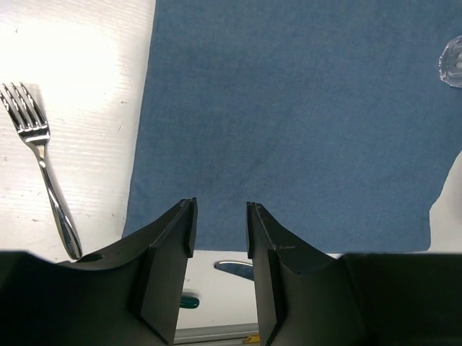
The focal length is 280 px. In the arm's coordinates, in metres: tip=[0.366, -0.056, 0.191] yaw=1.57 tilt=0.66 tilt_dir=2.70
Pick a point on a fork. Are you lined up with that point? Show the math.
Fork: pixel (27, 118)
Where the gripper would land if it went straight down: (175, 146)
Gap right in the image ≈ -0.135 m
Gap up in the image ≈ 0.033 m
Image right, in the arm's axes = (cos(yaw), sin(yaw)) = (cos(1.57), sin(1.57)) = (0.001, 1.000)
Image up, in the arm's axes = (-sin(yaw), cos(yaw)) = (-1.000, 0.001)
Move = gap right × image right + gap up × image up = -0.135 × (0.001, 1.000) + 0.033 × (-1.000, 0.001) = (-0.033, -0.135) m
New position = tip + move = (0.366, -0.056) + (-0.033, -0.135) = (0.333, -0.191) m
Length of the move = √((-0.033)² + (-0.135)²) = 0.139 m
Lined up (within 0.02 m)? 0.139 ≥ 0.02, so no
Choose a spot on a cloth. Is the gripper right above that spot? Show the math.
Cloth: pixel (310, 109)
Where the gripper would land if it went straight down: (175, 146)
Gap right in the image ≈ 0.162 m
Gap up in the image ≈ 0.037 m
Image right, in the arm's axes = (cos(yaw), sin(yaw)) = (cos(1.57), sin(1.57)) = (0.001, 1.000)
Image up, in the arm's axes = (-sin(yaw), cos(yaw)) = (-1.000, 0.001)
Move = gap right × image right + gap up × image up = 0.162 × (0.001, 1.000) + 0.037 × (-1.000, 0.001) = (-0.037, 0.162) m
New position = tip + move = (0.366, -0.056) + (-0.037, 0.162) = (0.329, 0.106) m
Length of the move = √((-0.037)² + 0.162²) = 0.166 m
Lined up (within 0.02 m)? 0.166 ≥ 0.02, so no
